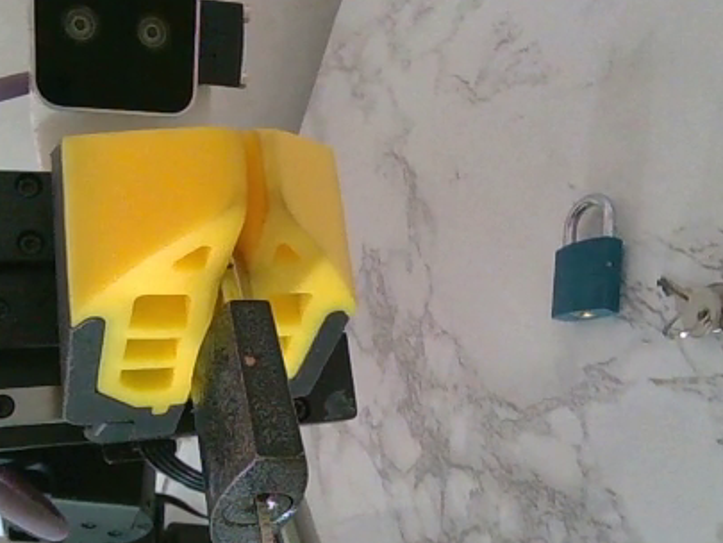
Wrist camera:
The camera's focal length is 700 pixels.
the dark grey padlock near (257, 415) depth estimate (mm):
94
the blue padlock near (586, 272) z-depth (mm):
239
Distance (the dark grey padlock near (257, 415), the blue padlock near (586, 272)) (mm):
170
